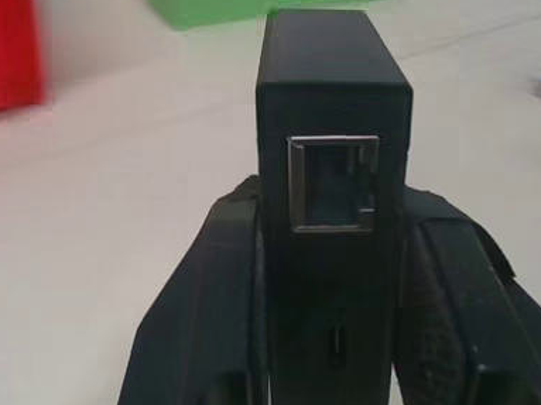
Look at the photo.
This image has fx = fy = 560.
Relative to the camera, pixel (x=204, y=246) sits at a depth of 8 cm.
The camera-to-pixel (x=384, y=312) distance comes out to 8 cm.
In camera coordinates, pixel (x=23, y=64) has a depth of 27 cm.
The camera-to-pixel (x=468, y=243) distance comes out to 7 cm.
